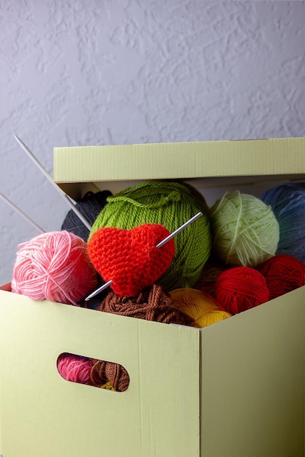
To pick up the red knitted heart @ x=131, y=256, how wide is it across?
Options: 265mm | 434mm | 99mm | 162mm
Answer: 99mm
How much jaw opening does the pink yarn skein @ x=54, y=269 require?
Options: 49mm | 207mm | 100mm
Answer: 100mm
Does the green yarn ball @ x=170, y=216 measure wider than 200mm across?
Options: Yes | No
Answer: No
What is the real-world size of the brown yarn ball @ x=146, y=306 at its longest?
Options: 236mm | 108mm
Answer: 108mm
